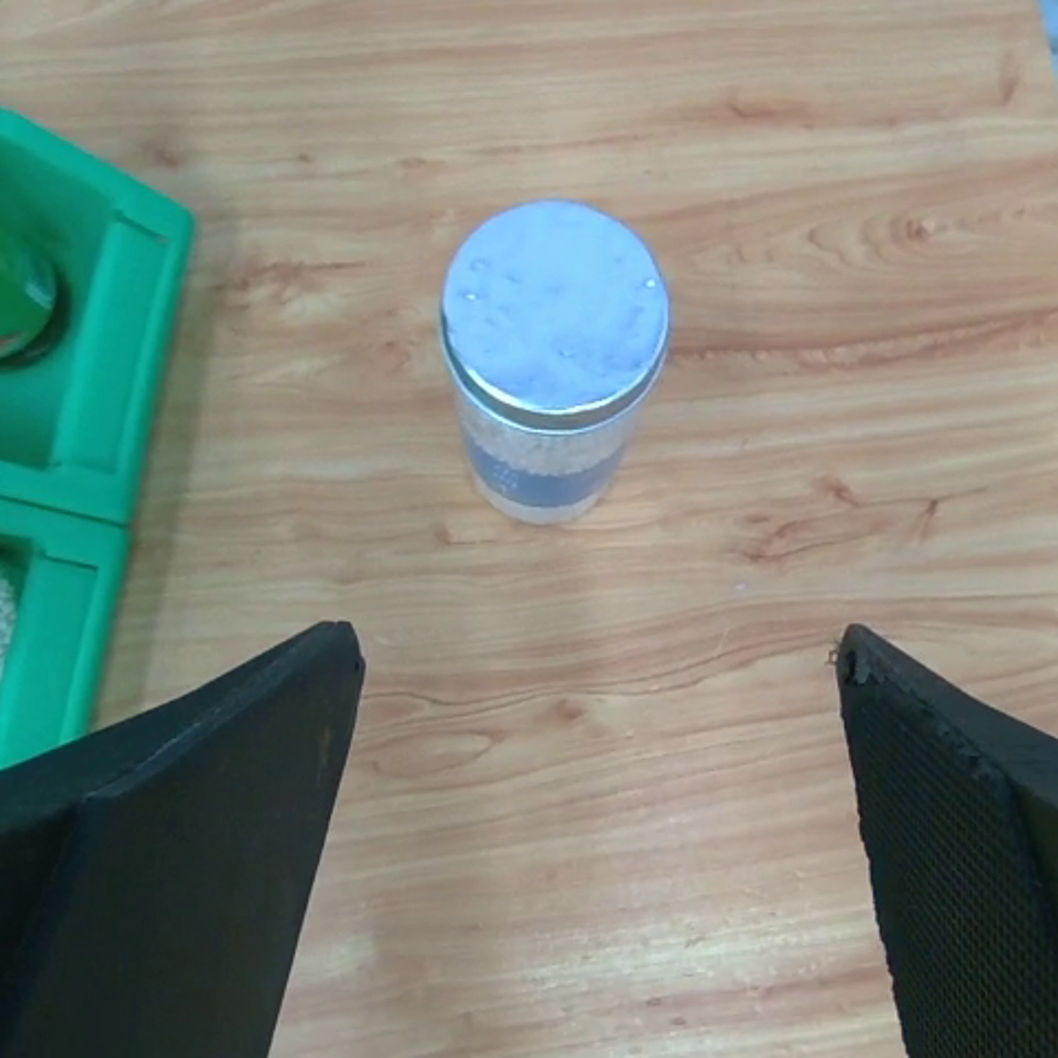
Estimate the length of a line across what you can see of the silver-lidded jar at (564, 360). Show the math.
True size ≈ 5.3 cm
Edge pixels: (450, 370), (665, 352)
Size in pixels = sqrt((665 - 450)^2 + (370 - 352)^2) = 216 px
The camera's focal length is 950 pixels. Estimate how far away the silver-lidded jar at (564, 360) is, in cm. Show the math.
Distance from the camera = focal length * true size / size in pixels = 950 * 5.3 / 216 = 23.3 cm
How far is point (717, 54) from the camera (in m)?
0.42
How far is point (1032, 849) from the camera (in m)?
0.07
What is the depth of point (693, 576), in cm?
37.8
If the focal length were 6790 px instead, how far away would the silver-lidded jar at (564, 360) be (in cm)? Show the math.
Distance from the camera = focal length * true size / size in pixels = 6790 * 5.3 / 216 = 166.6 cm
